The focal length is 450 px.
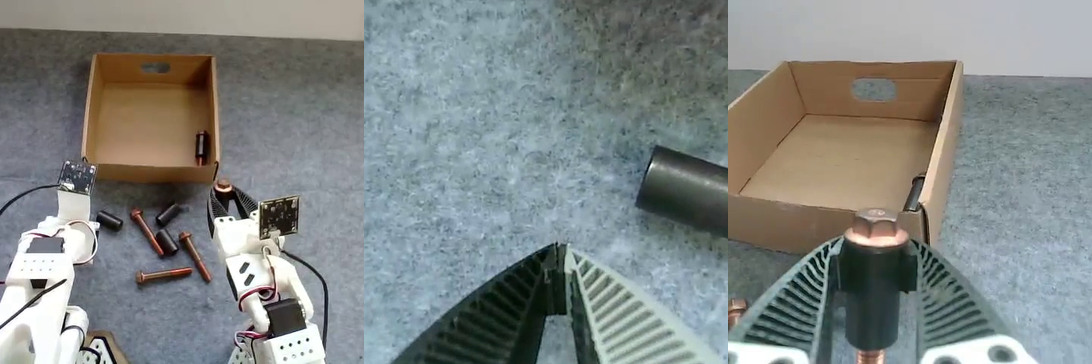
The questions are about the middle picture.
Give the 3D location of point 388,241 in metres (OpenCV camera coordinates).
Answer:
(-0.044, 0.017, 0.130)

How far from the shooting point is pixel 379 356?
0.13 metres

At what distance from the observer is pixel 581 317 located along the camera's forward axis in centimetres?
10.2

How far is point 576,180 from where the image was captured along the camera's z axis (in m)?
0.12

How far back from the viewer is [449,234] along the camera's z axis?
0.13 metres

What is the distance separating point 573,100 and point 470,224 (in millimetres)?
45

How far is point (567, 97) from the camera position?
12.2 cm

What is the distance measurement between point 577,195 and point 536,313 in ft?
0.11

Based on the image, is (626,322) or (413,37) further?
(413,37)

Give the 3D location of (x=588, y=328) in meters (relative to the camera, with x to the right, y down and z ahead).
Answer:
(0.009, 0.031, 0.095)

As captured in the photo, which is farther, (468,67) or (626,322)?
(468,67)

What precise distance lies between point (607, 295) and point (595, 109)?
50mm

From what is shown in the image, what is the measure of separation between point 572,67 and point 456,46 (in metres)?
0.03

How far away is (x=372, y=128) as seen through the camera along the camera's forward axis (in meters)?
0.13

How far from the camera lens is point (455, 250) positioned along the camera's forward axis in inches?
5.00

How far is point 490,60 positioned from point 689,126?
57 millimetres

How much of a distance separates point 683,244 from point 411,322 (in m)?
0.08

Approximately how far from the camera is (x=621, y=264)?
120 millimetres

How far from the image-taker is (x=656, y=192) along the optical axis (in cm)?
10.5

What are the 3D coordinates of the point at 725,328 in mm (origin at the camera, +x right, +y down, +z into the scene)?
(48, 39, 117)

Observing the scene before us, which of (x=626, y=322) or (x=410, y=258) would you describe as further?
(x=410, y=258)
